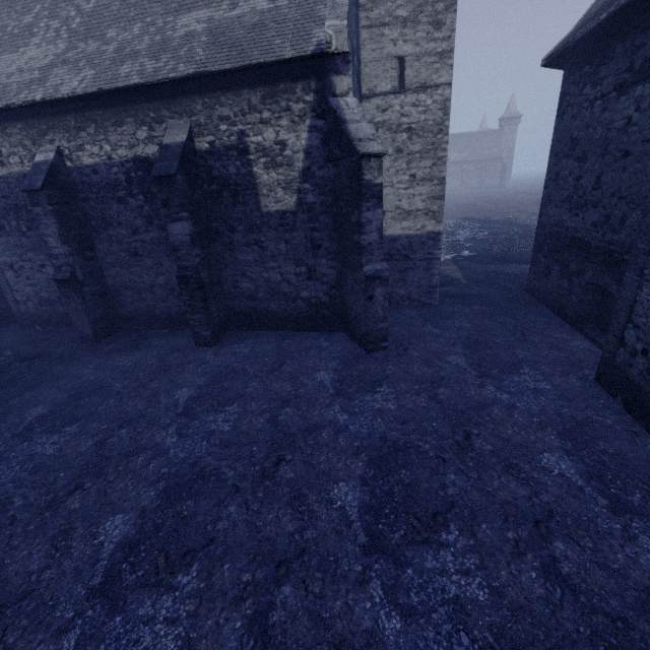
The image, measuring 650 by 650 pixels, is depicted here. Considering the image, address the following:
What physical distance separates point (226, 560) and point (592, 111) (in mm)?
12175

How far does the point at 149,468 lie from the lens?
221 inches

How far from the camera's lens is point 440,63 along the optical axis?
8898mm

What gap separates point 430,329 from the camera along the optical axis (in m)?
9.80

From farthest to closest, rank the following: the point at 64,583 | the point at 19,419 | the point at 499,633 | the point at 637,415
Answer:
the point at 19,419
the point at 637,415
the point at 64,583
the point at 499,633

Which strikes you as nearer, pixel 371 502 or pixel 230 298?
pixel 371 502

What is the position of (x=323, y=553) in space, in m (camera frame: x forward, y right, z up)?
(4.10, -0.02, -2.88)

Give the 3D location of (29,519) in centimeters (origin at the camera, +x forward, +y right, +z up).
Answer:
(488, -443, -292)

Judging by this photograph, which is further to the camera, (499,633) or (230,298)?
(230,298)

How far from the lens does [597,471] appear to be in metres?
4.87

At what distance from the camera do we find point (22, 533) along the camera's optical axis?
4.67m

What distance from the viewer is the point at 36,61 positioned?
9125 millimetres

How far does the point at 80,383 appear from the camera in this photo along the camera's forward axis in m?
8.48

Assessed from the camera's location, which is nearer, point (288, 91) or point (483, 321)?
point (288, 91)

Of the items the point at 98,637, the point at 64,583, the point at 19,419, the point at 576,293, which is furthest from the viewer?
the point at 576,293

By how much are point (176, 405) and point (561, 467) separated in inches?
288

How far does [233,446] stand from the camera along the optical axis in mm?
5949

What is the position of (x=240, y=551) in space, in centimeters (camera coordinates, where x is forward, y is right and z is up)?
(420, -109, -293)

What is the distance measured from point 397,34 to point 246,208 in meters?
6.25

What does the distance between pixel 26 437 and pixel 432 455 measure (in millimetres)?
7977

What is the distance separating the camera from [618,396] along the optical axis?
620 cm

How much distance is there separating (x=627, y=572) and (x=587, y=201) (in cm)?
825

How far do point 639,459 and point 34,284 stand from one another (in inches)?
676
